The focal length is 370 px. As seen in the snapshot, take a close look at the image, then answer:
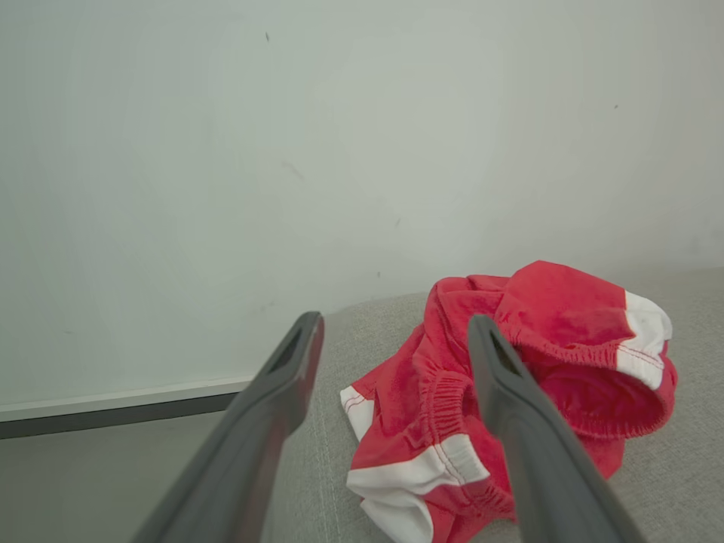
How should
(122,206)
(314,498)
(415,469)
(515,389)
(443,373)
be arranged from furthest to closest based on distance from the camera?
(122,206) > (314,498) > (443,373) > (415,469) > (515,389)

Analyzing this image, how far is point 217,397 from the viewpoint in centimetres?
68.2

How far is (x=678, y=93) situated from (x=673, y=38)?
3.62 inches

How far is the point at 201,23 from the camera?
0.465 m

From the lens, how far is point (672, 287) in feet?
1.201

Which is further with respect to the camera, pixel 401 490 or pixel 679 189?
pixel 679 189

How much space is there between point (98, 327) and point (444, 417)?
2.032 ft

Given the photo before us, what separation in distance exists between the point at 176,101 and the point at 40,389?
512 mm

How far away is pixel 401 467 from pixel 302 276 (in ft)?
1.579

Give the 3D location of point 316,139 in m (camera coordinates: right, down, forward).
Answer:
(-0.062, -0.182, 0.538)

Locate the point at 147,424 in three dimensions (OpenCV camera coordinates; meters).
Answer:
(-0.382, 0.273, 0.671)

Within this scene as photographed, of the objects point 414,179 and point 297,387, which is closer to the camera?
point 297,387

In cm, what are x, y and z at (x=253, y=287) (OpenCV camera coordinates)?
(-17.4, 2.7, 61.4)

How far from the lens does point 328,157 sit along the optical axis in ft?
1.808

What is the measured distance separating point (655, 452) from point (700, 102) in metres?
0.730

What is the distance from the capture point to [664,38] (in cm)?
55.0

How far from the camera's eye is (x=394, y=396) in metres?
0.217

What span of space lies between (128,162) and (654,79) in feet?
2.640

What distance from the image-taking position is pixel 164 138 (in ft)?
1.663

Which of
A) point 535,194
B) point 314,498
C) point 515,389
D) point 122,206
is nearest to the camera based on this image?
point 515,389

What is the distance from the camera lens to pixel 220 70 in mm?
487

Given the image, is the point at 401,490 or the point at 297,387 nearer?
the point at 297,387

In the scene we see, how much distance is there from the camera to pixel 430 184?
0.592 m
